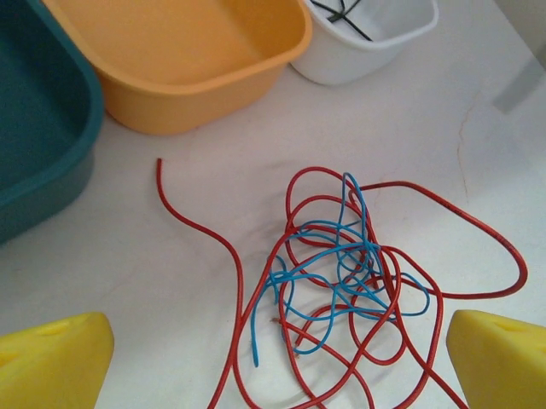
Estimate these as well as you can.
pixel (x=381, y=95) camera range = 34.4 cm.
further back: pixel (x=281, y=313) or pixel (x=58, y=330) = Pixel (x=281, y=313).
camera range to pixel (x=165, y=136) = 24.0 cm.
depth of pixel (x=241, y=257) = 22.6 cm.
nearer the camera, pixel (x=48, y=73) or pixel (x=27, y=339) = Pixel (x=27, y=339).
